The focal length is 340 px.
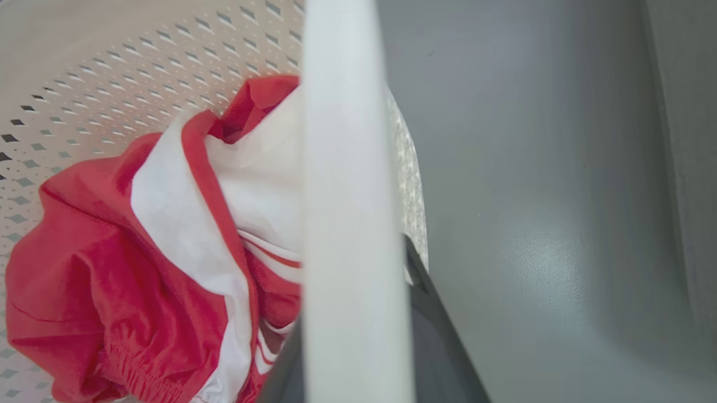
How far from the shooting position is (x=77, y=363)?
0.583 feet

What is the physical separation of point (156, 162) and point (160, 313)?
7.7cm

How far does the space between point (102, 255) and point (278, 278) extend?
92mm

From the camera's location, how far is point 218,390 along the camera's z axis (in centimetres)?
16.5

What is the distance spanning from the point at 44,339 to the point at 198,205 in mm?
120

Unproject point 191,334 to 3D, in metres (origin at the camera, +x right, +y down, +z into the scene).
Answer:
(-0.087, 0.070, 0.171)

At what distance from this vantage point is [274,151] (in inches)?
6.68

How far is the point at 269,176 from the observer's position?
0.17 metres

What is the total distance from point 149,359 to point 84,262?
0.06m

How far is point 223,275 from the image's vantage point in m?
0.16

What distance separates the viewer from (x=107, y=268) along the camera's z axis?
0.549 ft

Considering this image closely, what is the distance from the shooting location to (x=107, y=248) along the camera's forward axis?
0.17 metres

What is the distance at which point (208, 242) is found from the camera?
161 millimetres

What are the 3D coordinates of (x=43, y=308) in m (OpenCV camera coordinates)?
(-0.164, 0.056, 0.167)

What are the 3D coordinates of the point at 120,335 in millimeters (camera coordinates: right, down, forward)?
(-119, 67, 162)

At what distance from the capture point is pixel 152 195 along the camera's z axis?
16.0cm

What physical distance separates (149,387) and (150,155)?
11.5 centimetres
